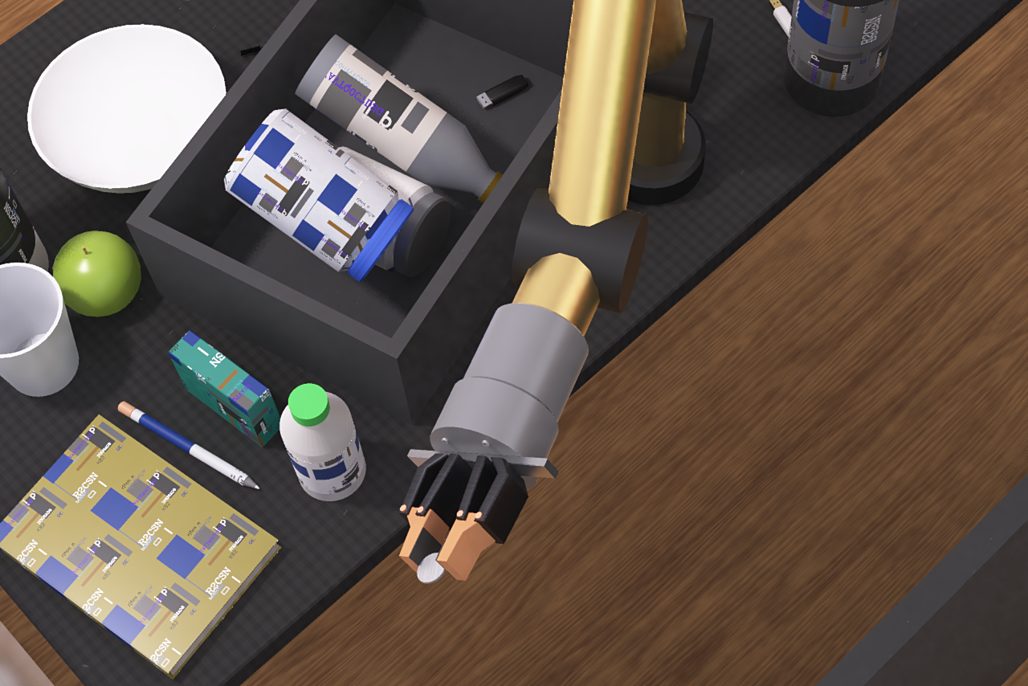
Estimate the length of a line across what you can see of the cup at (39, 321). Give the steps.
True size: about 11.2 cm
Edge pixels: (39, 267), (39, 396)
Size in the image = 396 - 267 = 129 px
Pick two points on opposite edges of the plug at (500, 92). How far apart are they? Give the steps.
True size: about 4.7 cm
Edge pixels: (480, 103), (525, 79)
Size in the image = sqrt((525 - 480)^2 + (103 - 79)^2) = 51 px
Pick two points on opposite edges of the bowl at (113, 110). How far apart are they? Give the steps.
True size: about 16.9 cm
Edge pixels: (62, 175), (176, 30)
Size in the image = sqrt((176 - 62)^2 + (175 - 30)^2) = 184 px
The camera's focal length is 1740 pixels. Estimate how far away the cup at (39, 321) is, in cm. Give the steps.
Depth = focal length * true size / size in the image = 1740 * 11.2 / 129 = 151.1 cm
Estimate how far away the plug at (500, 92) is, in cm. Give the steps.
Depth = focal length * true size / size in the image = 1740 * 4.7 / 51 = 160.4 cm
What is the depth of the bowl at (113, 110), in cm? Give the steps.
Depth = focal length * true size / size in the image = 1740 * 16.9 / 184 = 159.8 cm
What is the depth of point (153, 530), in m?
1.40
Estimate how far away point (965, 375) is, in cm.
222.4
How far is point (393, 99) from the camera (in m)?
1.46
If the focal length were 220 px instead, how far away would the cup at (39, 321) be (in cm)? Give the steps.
Depth = focal length * true size / size in the image = 220 * 11.2 / 129 = 19.1 cm
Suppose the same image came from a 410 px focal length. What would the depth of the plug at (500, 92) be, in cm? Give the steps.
Depth = focal length * true size / size in the image = 410 * 4.7 / 51 = 37.8 cm
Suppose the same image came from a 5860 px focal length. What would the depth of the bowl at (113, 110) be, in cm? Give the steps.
Depth = focal length * true size / size in the image = 5860 * 16.9 / 184 = 538.2 cm
